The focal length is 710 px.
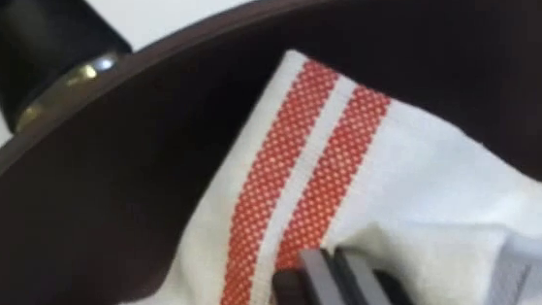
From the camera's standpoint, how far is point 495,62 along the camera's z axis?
21.6 centimetres

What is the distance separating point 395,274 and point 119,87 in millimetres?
85

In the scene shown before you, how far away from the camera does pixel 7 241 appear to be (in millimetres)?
182

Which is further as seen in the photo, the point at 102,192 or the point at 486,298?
the point at 102,192

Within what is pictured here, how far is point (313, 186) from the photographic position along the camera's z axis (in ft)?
0.542

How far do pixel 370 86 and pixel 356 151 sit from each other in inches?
2.16

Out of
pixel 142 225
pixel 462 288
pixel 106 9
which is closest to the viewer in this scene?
pixel 462 288

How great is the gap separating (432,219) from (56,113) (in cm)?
9.8

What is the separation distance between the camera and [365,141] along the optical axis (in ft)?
0.544

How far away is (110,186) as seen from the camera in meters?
0.199

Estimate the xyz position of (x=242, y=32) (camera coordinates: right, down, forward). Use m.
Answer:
(-0.008, -0.031, 0.193)

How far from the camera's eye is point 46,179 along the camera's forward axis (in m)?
0.186

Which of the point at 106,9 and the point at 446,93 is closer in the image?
the point at 446,93

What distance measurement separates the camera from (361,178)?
165mm

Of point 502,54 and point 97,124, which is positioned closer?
point 97,124

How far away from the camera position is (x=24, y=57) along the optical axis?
202mm

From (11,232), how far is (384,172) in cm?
9.7

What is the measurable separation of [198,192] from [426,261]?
81mm

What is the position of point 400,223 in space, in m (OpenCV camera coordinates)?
(0.029, 0.016, 0.162)

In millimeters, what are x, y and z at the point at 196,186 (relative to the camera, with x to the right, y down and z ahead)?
(-23, 10, 214)

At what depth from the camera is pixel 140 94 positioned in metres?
0.190

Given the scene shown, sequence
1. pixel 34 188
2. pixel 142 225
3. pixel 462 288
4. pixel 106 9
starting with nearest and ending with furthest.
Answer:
pixel 462 288 < pixel 34 188 < pixel 142 225 < pixel 106 9

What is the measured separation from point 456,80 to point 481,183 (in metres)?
0.057
